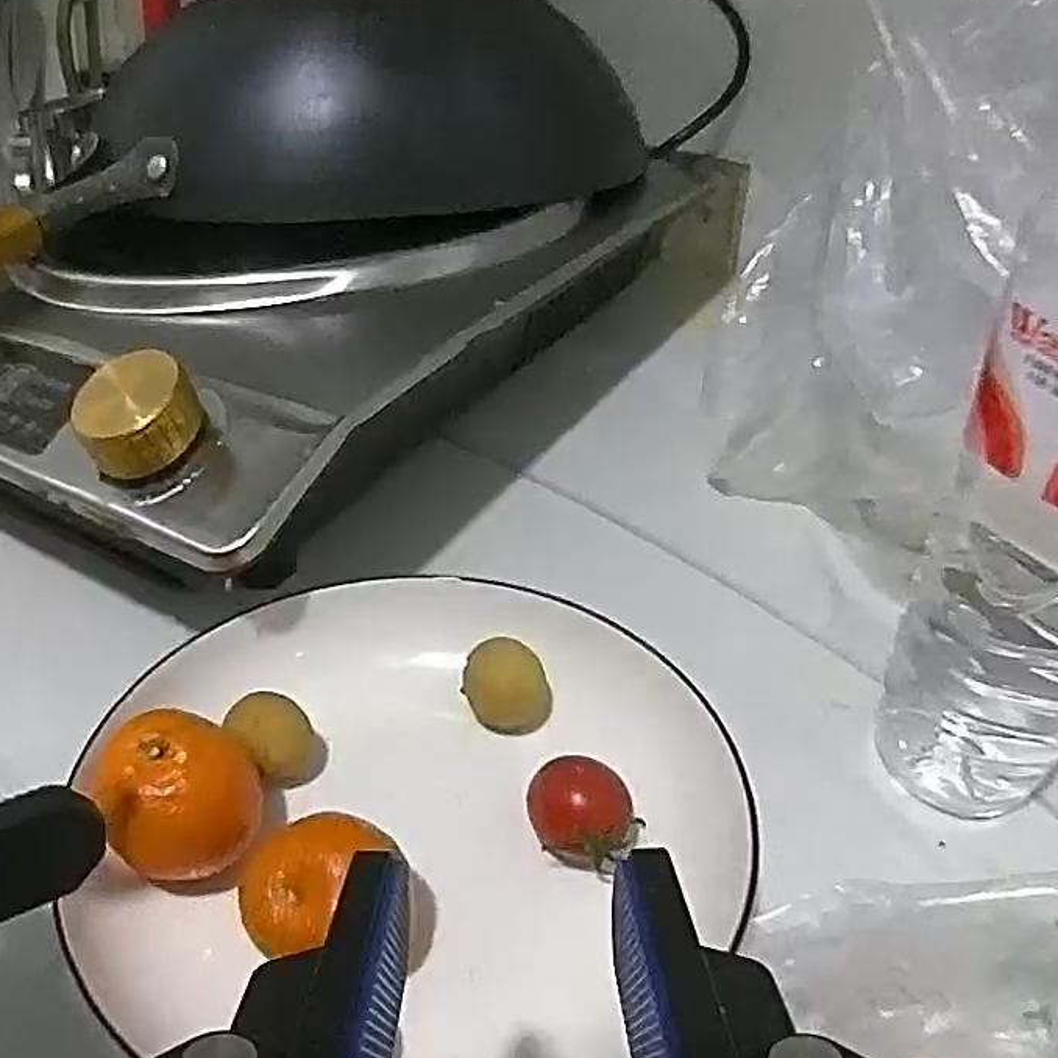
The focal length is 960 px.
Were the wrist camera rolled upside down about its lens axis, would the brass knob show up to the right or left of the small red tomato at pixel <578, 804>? right
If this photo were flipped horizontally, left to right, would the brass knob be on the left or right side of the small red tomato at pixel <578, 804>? right
